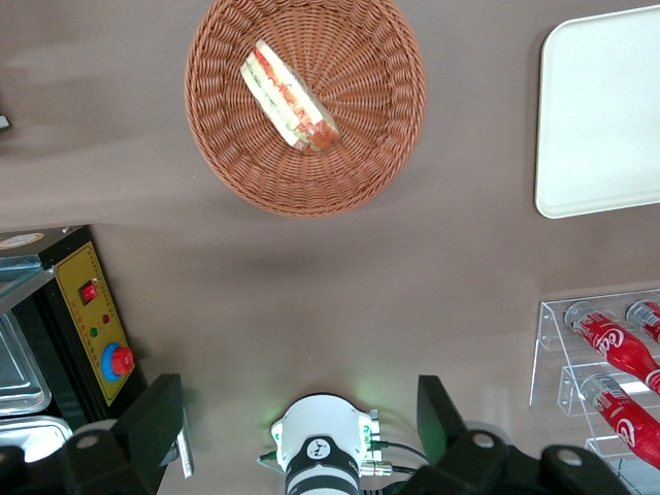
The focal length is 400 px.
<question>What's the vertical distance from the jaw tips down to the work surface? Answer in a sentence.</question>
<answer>The tips are 44.5 cm up.</answer>
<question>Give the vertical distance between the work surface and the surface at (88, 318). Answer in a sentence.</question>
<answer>Its height is 8.2 cm.</answer>
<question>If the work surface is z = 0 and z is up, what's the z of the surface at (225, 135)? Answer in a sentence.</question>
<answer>Its height is 2.3 cm.</answer>
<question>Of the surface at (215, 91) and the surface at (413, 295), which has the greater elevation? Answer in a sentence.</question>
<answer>The surface at (215, 91) is higher.</answer>
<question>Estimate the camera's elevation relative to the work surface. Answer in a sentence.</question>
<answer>It's 57.5 cm up.</answer>
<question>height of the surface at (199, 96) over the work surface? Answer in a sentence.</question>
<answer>It's 4.6 cm up.</answer>
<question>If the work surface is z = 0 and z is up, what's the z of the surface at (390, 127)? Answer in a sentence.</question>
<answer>Its height is 2.5 cm.</answer>
